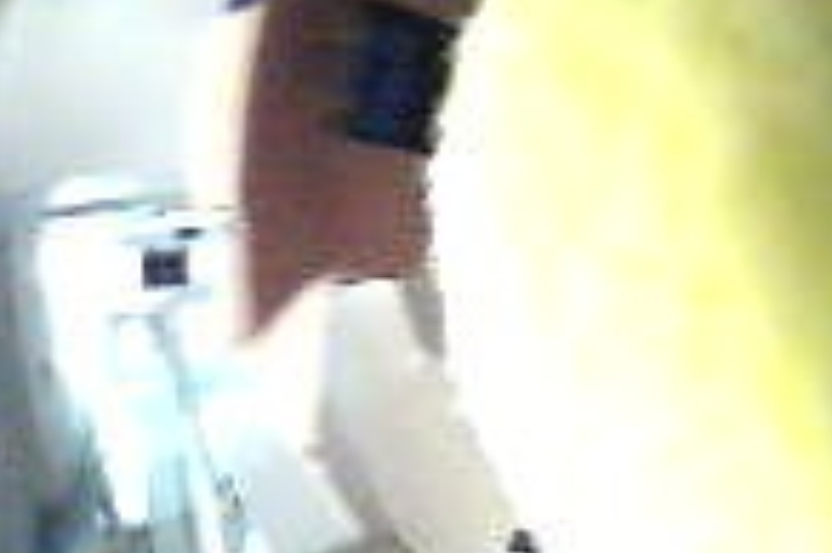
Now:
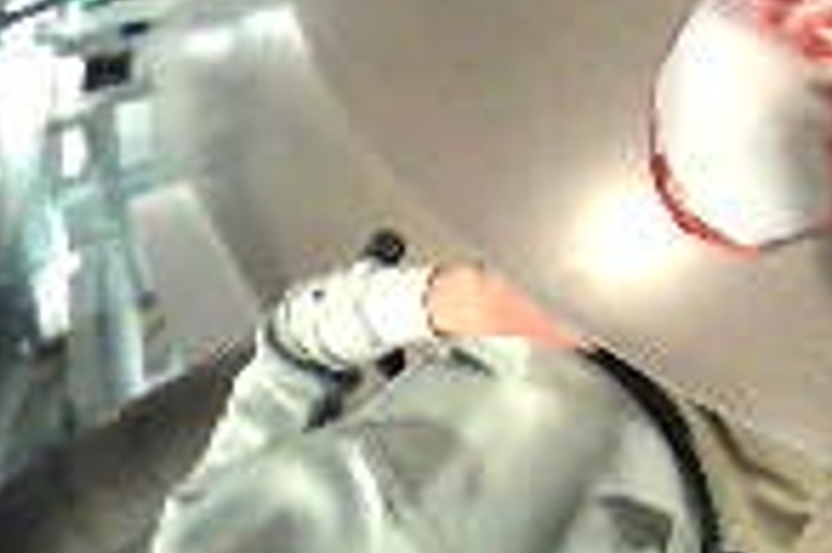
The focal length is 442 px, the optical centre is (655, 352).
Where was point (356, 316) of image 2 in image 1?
out of view
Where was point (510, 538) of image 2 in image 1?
out of view
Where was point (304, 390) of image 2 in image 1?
out of view
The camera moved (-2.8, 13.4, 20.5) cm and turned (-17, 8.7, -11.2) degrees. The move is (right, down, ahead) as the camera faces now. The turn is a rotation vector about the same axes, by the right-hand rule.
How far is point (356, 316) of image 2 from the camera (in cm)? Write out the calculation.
In image 1: out of view, so can't triangulate
Depth ~ 34.3 cm
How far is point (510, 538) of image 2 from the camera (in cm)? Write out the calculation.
In image 1: out of view, so can't triangulate
Depth ~ 30.7 cm
